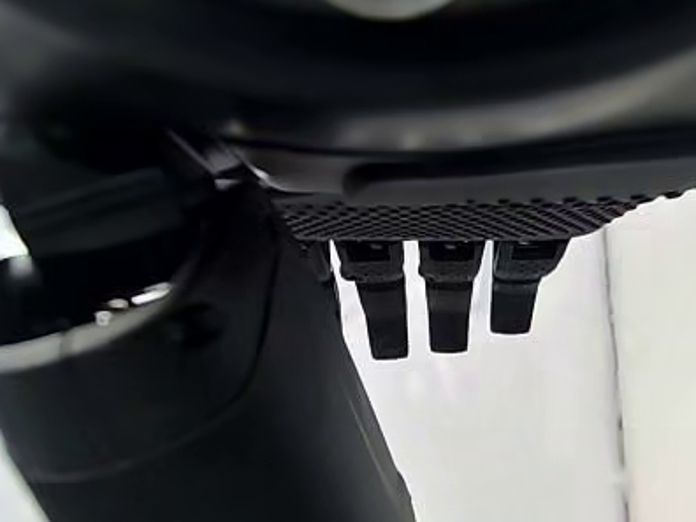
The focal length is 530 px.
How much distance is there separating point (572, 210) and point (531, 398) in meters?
0.419

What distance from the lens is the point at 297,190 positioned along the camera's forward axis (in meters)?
0.067

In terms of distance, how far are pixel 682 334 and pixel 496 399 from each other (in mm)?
171

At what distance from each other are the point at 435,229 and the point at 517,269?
0.215 feet

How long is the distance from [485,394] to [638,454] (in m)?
0.138

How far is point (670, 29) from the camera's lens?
4.7 centimetres

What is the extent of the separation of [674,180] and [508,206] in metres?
0.023

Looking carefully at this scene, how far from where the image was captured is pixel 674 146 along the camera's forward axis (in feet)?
0.188

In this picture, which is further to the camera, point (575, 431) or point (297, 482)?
point (575, 431)

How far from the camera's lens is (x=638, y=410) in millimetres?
420

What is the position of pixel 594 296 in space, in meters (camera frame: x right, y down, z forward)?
(0.234, 0.033, 0.477)

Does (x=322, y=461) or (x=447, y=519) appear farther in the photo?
(x=447, y=519)

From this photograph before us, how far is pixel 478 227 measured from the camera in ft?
0.296

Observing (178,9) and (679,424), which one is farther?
(679,424)

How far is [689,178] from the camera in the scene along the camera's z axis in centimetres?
6.3

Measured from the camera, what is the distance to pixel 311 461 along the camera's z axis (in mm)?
60

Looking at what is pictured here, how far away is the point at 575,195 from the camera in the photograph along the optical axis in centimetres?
7.0

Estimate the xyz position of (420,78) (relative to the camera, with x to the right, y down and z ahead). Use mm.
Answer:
(7, -18, 53)

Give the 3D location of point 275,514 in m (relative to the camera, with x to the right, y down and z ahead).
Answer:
(-0.008, 0.028, 0.058)

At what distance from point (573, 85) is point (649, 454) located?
17.87 inches

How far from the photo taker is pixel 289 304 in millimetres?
61
